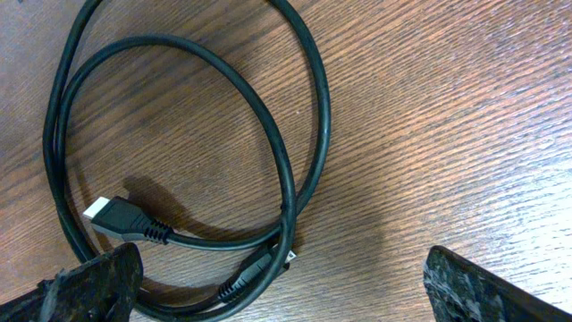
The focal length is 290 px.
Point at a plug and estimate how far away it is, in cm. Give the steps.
Pixel: (120, 219)
Edges: (121, 239), (135, 205)
Apparent size = sqrt((135 - 121)^2 + (239 - 205)^2) = 37 px
Actual size ≈ 1.9 cm
Depth = focal length * actual size / apparent size = 290 * 1.9 / 37 = 14.9 cm
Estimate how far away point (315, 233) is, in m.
0.136
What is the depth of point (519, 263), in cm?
10.8
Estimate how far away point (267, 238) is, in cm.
14.1
